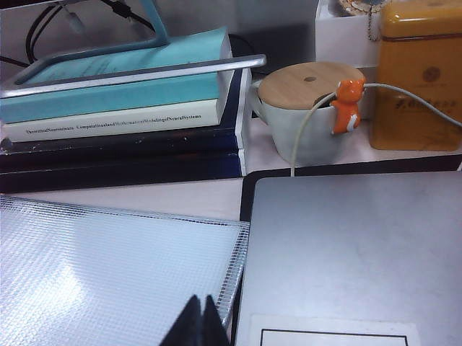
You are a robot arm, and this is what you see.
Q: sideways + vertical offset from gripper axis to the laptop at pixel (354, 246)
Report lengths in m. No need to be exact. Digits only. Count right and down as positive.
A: 0.09, 0.08
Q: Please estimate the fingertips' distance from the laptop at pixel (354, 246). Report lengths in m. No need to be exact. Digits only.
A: 0.16
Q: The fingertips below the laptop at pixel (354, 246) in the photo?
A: yes
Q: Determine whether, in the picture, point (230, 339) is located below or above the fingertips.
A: below
